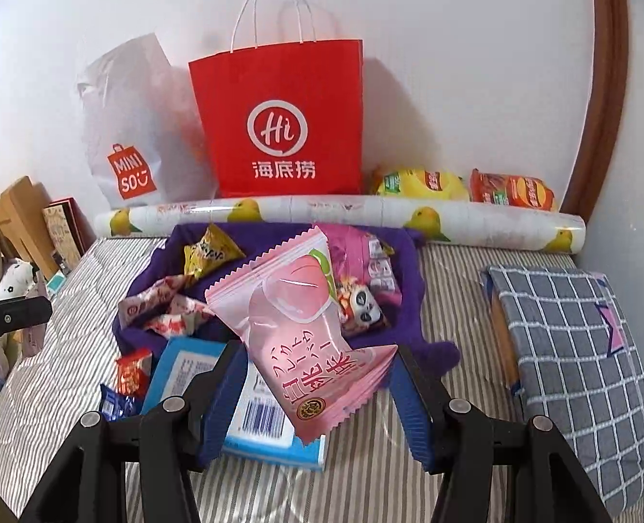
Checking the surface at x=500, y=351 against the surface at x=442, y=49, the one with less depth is the surface at x=500, y=351.
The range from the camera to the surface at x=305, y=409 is 9.9 cm.
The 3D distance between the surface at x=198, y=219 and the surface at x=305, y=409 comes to 38.2 cm.
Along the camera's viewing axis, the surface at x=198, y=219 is 41.4 cm out.
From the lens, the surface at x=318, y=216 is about 39.3 cm away.
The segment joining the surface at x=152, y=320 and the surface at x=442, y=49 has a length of 56.5 cm.
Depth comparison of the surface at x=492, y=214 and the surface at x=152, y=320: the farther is the surface at x=492, y=214.
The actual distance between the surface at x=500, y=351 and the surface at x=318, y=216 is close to 28.3 cm.
